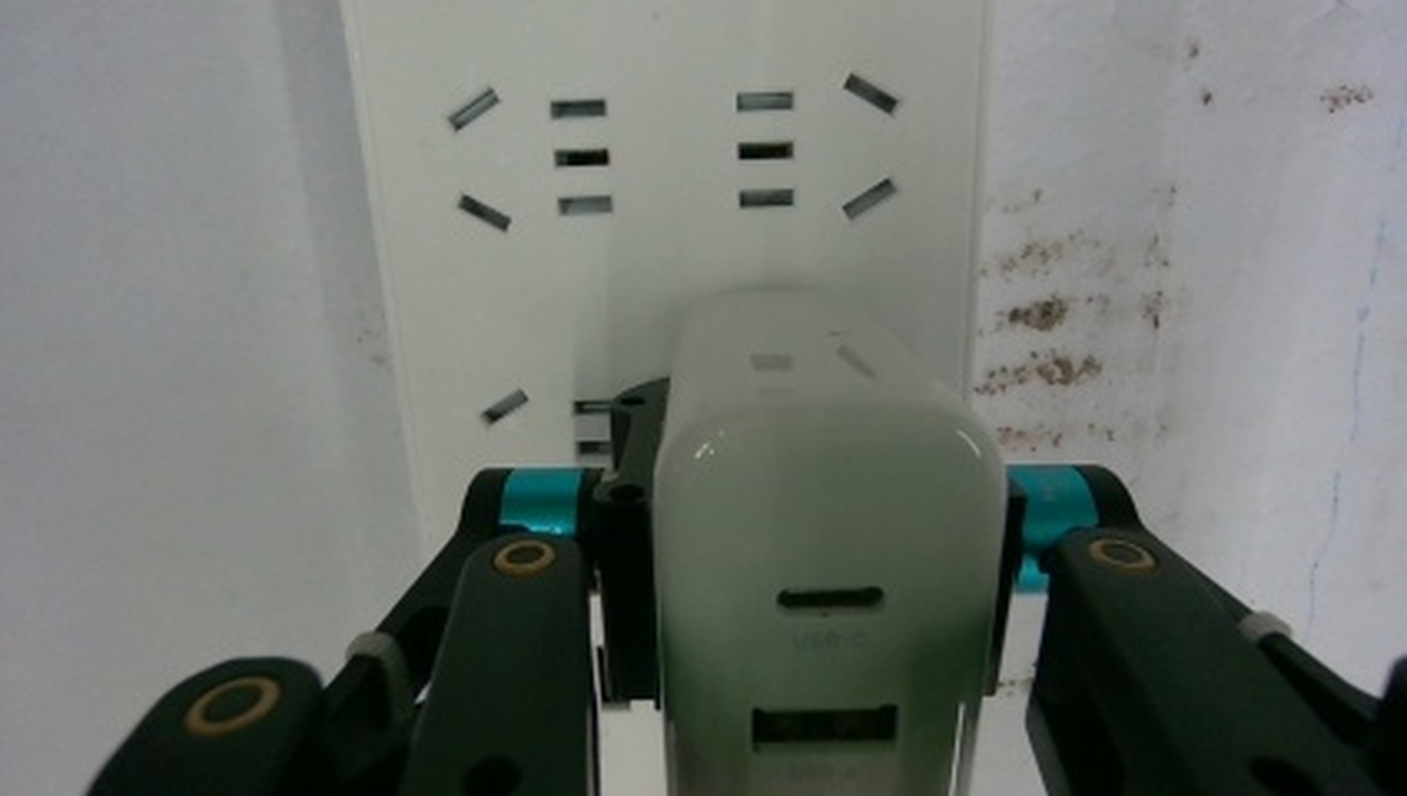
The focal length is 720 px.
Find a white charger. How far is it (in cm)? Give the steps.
Location: (834, 475)
Endpoints: (655, 543), (1000, 543)
Apparent size = 1000 − 655 = 345 px
Physical size ≈ 2.9 cm
Distance = focal length × physical size ÷ apparent size = 720 × 2.9 ÷ 345 = 6.1 cm
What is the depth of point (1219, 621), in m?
0.06
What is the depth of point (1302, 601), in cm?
14.6
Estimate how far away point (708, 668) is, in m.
0.06
